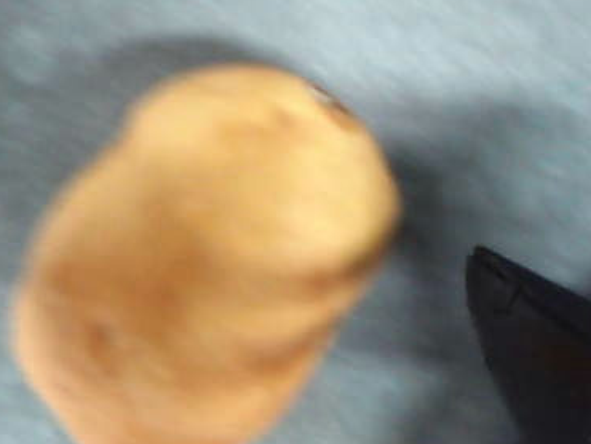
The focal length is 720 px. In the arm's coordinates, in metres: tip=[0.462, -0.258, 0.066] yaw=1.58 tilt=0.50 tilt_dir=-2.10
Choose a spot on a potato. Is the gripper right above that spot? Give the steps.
Potato: at (203, 270)
Spot straight below the gripper: (223, 275)
Offset right in the image ≈ -0.003 m
Offset up in the image ≈ 0.001 m
Image right, in the arm's axes = (cos(yaw), sin(yaw)) = (cos(1.58), sin(1.58)) = (-0.009, 1.000)
Image up, in the arm's axes = (-sin(yaw), cos(yaw)) = (-1.000, -0.009)
Move = offset right × image right + offset up × image up = -0.003 × (-0.009, 1.000) + 0.001 × (-1.000, -0.009) = (-0.001, -0.003) m
Target = tip + move = (0.462, -0.258) + (-0.001, -0.003) = (0.461, -0.261) m
Length of the move = √((-0.001)² + (-0.003)²) = 0.003 m
Lined up (within 0.02 m)? 0.003 < 0.02, so yes
